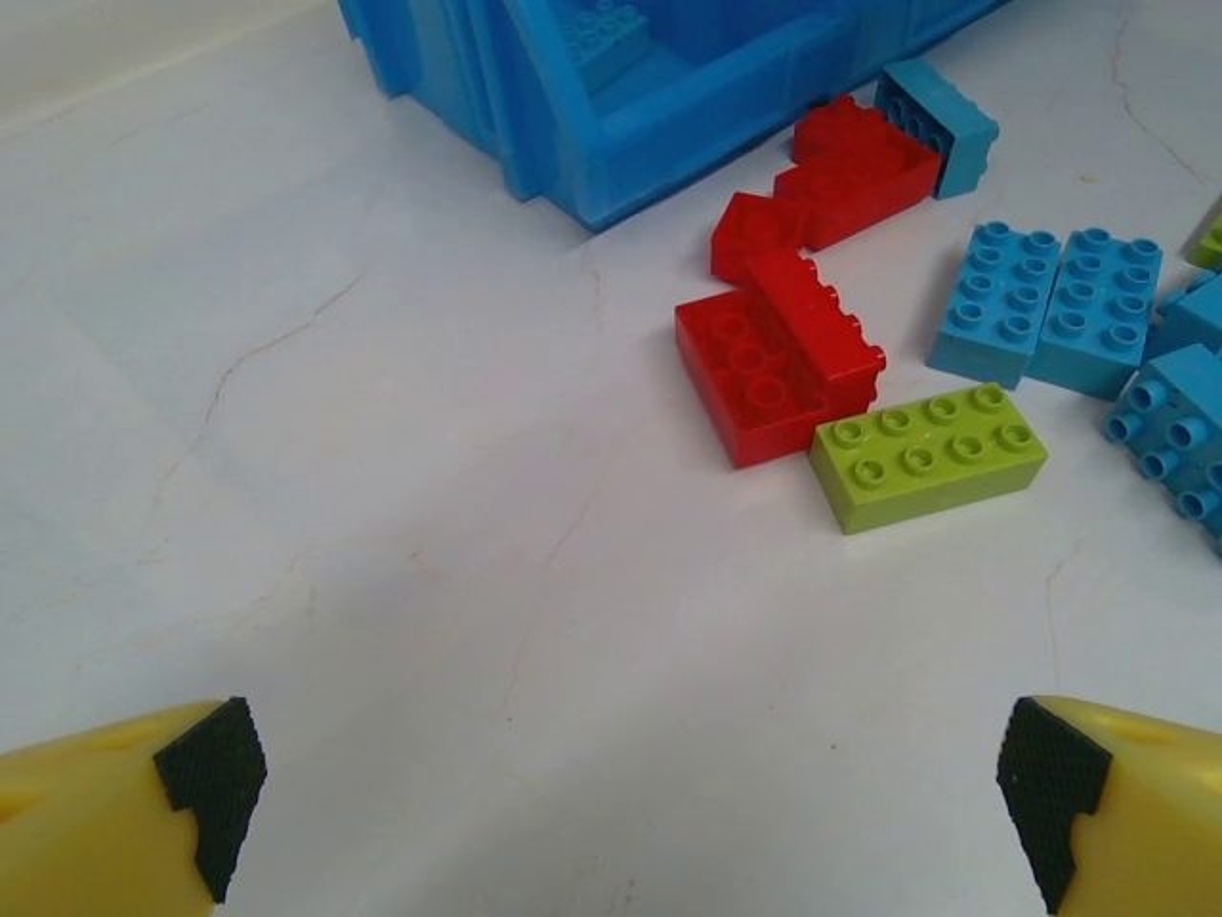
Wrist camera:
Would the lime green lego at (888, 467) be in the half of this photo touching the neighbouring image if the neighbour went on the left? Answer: no
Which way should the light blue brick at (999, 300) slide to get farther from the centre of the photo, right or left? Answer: right
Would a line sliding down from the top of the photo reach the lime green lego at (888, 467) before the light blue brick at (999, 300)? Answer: no
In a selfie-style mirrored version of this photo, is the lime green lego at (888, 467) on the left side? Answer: yes
